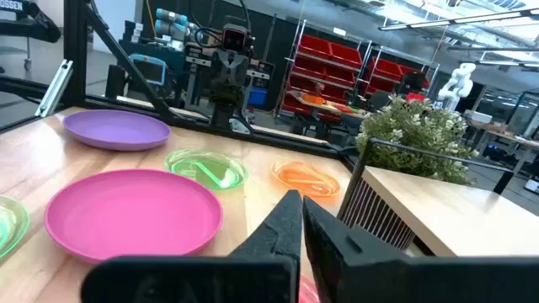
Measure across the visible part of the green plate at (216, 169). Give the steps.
True size ≈ 15.7 cm
Opposite edges: (165, 161), (247, 177)
Apparent size = √((247 − 165)² + (177 − 161)²) = 84 px
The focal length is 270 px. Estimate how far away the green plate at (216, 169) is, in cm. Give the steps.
Distance = focal length × true size ÷ apparent size = 270 × 15.7 ÷ 84 = 50.5 cm
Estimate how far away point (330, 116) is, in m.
2.858
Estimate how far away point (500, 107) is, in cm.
426.0
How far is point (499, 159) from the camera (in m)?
4.086
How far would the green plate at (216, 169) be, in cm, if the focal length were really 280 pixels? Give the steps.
Distance = focal length × true size ÷ apparent size = 280 × 15.7 ÷ 84 = 52.3 cm
